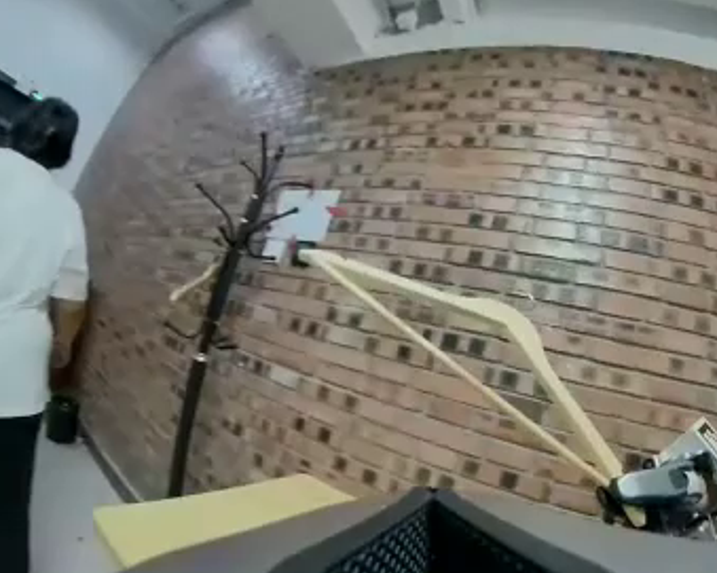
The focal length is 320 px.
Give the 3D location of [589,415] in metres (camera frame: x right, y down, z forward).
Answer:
(0.518, 0.290, 0.563)

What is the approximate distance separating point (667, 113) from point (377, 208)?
103.1 cm

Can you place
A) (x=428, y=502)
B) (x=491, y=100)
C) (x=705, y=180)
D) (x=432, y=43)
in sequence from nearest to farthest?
(x=428, y=502) → (x=705, y=180) → (x=491, y=100) → (x=432, y=43)

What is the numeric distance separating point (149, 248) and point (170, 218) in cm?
23.9

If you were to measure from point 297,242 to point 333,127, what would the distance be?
21.89 inches

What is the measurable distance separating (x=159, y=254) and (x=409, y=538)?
6.942 feet

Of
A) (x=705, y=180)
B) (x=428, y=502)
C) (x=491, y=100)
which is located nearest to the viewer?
(x=428, y=502)

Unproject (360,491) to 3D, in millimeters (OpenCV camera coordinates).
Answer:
(-16, 565, 782)

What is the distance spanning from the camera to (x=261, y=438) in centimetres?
101.7

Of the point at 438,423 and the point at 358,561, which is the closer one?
the point at 358,561

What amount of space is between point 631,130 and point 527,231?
1.679 feet

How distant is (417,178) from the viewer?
41.04 inches

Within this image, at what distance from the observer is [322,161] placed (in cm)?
131.6

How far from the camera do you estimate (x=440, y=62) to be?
4.008 feet

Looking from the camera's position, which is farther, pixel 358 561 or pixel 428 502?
pixel 428 502

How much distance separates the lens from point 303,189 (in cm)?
130.9

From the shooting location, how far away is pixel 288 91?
5.622ft

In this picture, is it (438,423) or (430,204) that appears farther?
(430,204)

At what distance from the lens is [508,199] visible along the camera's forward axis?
0.85 metres

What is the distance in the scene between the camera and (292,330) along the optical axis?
3.563 ft

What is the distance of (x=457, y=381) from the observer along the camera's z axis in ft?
2.48

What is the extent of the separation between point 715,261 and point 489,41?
1.24m

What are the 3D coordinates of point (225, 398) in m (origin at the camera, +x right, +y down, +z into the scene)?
(-0.517, 0.408, 1.161)
